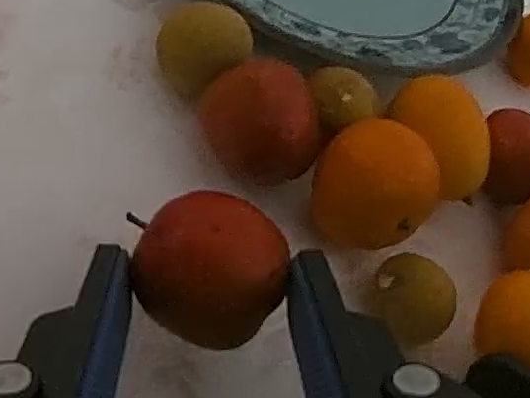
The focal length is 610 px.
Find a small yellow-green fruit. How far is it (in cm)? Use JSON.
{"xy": [204, 38], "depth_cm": 16.6}
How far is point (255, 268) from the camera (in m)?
0.11
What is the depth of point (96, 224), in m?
0.15
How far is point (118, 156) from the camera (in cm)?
16.3
